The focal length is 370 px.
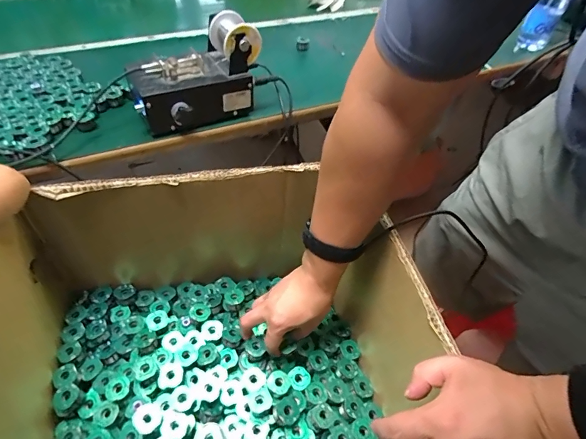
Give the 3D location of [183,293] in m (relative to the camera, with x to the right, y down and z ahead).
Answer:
(-0.184, 0.125, 0.623)

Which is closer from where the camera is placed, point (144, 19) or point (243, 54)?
point (243, 54)

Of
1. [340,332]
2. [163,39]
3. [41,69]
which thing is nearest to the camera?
[340,332]

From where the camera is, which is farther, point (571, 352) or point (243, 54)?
point (243, 54)

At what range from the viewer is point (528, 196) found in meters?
0.49

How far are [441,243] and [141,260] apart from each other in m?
0.53

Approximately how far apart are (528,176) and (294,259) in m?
0.37

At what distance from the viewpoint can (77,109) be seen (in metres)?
0.62

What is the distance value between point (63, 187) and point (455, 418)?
0.48 metres

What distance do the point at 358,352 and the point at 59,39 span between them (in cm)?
125.7

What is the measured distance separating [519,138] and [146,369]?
620 mm

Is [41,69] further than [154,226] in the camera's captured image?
Yes

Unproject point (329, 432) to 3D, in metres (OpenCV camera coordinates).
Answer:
(0.049, 0.286, 0.493)

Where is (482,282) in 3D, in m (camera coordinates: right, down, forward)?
(0.314, 0.105, 0.620)

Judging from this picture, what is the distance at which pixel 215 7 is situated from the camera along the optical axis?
1349mm

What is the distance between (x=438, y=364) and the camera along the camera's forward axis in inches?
12.88

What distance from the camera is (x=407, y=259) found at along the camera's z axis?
42.1cm

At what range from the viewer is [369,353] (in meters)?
0.55

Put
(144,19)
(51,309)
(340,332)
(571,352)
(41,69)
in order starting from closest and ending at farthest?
(571,352) < (51,309) < (340,332) < (41,69) < (144,19)

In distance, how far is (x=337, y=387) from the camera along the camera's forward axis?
1.743 ft

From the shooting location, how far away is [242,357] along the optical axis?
544 millimetres

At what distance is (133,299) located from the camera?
60.2 cm

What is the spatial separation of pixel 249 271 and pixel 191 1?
3.833 ft
